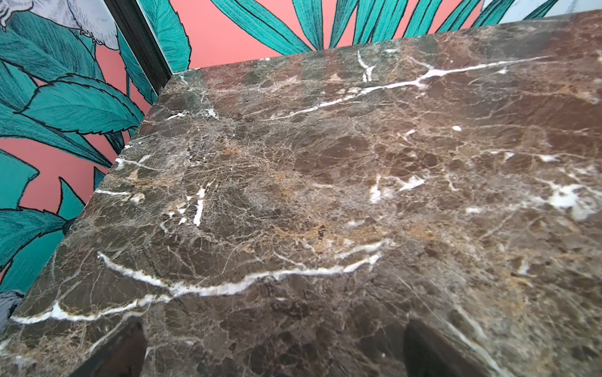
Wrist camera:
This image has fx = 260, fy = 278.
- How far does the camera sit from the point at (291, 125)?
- I'd say 280mm.
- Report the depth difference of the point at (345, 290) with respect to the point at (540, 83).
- Approximately -93mm.
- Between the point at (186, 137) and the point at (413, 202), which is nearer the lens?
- It's the point at (413, 202).
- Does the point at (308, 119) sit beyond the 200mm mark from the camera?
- yes
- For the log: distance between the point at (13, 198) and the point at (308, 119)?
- Straight line: 306mm.
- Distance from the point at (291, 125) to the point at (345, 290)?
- About 168mm, straight-line.
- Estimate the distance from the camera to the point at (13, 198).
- That's 229mm.
